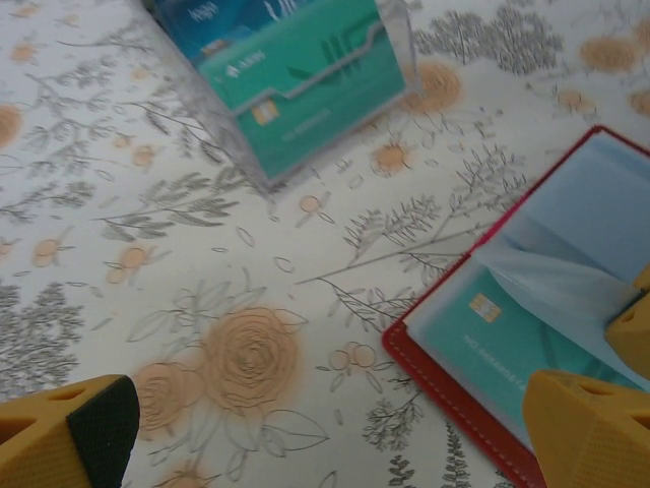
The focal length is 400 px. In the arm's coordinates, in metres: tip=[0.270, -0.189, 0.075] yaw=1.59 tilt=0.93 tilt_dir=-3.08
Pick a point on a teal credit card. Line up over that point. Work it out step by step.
Teal credit card: at (306, 78)
Where the gripper would land: (341, 417)
Gap right in the image ~ -0.010 m
Gap up in the image ~ 0.143 m
Image right, in the arm's axes = (cos(yaw), sin(yaw)) = (cos(1.59), sin(1.59)) = (-0.019, 1.000)
Image up, in the arm's axes = (-sin(yaw), cos(yaw)) = (-1.000, -0.019)
Move = gap right * image right + gap up * image up = -0.010 * (-0.019, 1.000) + 0.143 * (-1.000, -0.019) = (-0.143, -0.013) m
Goal = tip + move = (0.270, -0.189) + (-0.143, -0.013) = (0.127, -0.202) m
Distance to move = sqrt((-0.143)**2 + (-0.013)**2) = 0.144 m
Already lined up (within 0.02 m)? 0.144 >= 0.02, so no
